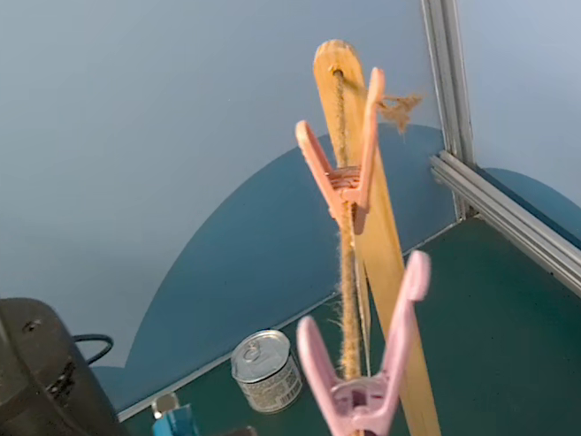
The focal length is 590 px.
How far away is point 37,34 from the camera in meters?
0.654

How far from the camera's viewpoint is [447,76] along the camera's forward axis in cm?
80.3

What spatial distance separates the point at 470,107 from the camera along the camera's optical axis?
81.7cm

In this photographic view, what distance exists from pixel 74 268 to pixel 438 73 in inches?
20.03

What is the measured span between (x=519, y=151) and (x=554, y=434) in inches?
13.50

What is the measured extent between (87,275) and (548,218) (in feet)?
1.885

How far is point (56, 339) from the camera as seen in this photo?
248 mm

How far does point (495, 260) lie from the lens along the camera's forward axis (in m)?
0.803

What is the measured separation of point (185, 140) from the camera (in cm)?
74.1

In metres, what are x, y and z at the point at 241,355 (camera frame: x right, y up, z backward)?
(-0.051, -0.157, -0.751)

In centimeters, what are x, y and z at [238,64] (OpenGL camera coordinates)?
(-5.0, 16.3, -72.4)

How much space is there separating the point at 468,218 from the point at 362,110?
0.620m

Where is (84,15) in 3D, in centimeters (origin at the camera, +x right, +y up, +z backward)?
(-19.0, 18.3, -65.9)

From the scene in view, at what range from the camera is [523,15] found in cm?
64.0

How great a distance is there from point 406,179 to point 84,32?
0.435 metres

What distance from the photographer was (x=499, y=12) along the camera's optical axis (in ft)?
2.232

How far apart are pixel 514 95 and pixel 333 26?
235 millimetres

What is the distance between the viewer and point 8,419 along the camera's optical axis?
0.235 m
